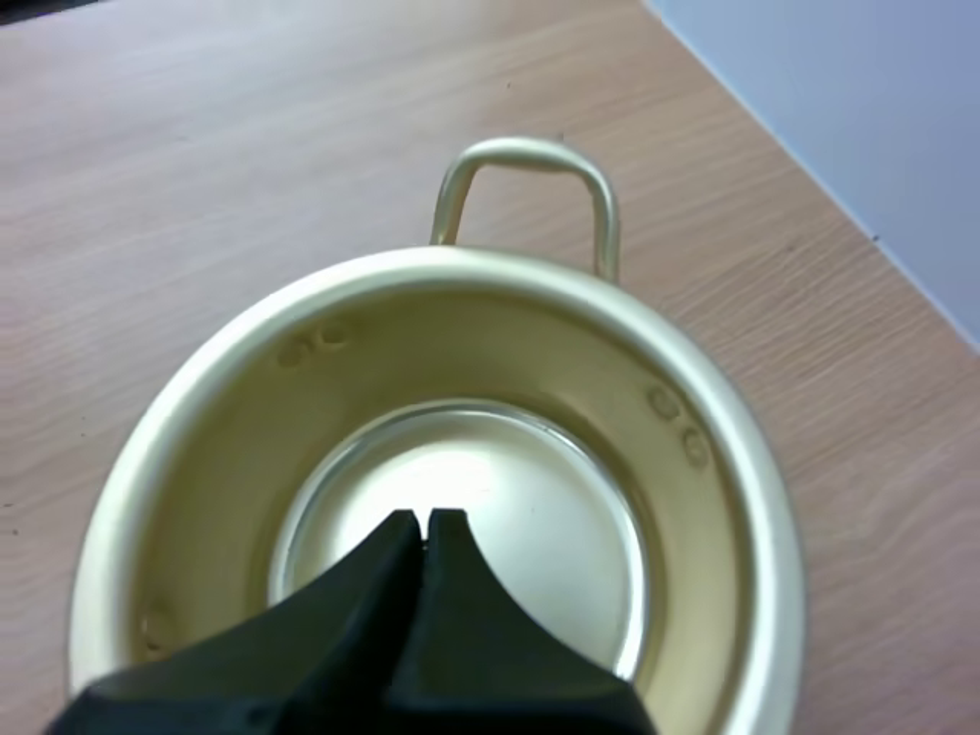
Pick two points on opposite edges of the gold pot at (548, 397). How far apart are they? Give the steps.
Physical size ≈ 15.4 cm
Edges: (152, 404), (767, 448)
Size in pixels = √((767 - 152)² + (448 - 404)²) = 617 px
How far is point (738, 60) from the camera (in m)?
0.29
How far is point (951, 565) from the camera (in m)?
0.20
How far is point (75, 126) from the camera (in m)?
0.30
